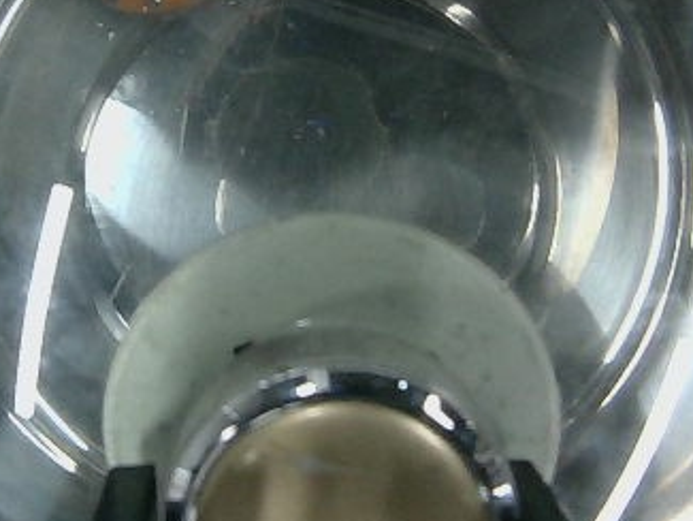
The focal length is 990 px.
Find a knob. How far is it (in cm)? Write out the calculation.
Location: (327, 504)
Opposite edges: (167, 515), (506, 515)
Apparent size = 506 - 167 = 339 px
Actual size ≈ 4.5 cm
Depth = focal length × actual size / apparent size = 990 × 4.5 / 339 = 13.1 cm
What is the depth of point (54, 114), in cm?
25.3
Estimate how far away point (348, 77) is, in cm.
27.1
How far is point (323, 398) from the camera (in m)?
0.129
